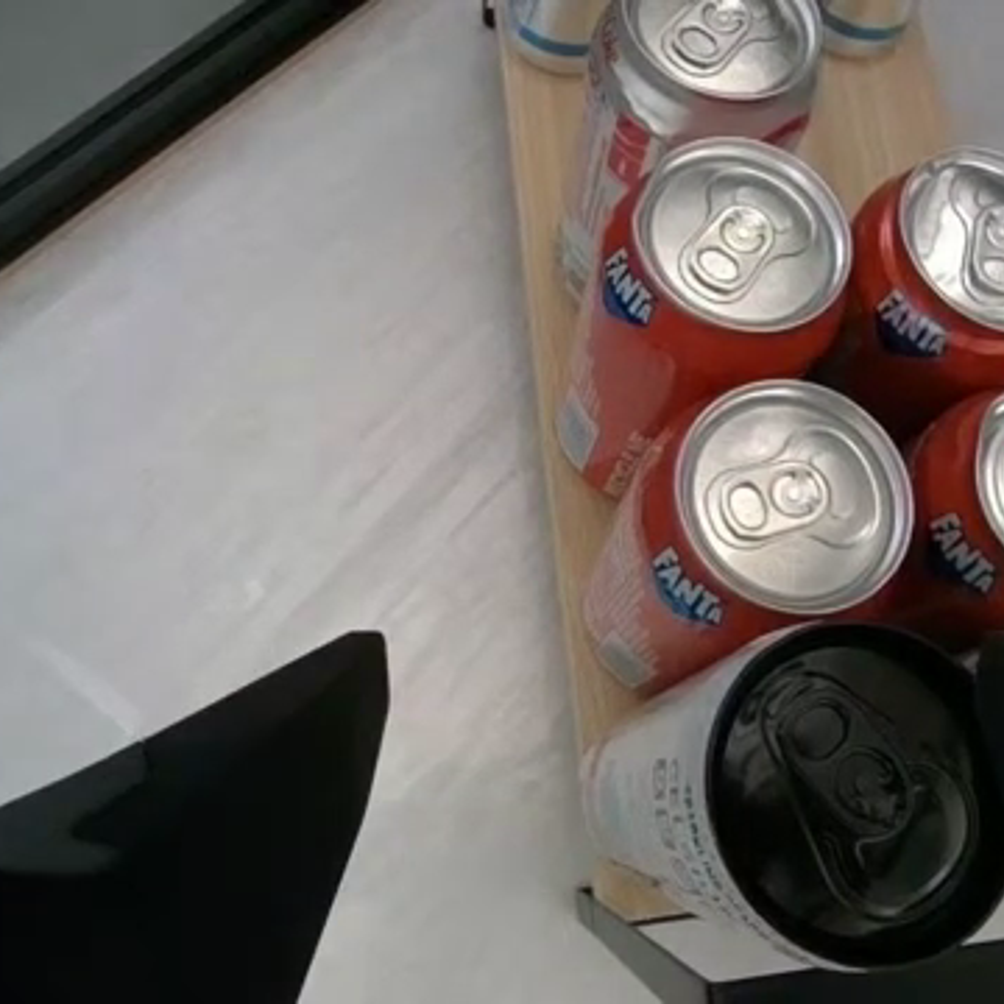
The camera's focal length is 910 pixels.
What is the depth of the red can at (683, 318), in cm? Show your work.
Real span ≈ 5.9 cm
Opposite edges: (591, 293), (819, 355)
Apparent span = √((819 - 591)² + (355 - 293)²) = 236 px
Depth = focal length · real span / apparent span = 910 · 5.9 / 236 = 22.8 cm
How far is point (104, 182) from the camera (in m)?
0.370
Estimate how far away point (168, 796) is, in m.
0.066
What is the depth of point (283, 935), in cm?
8.0
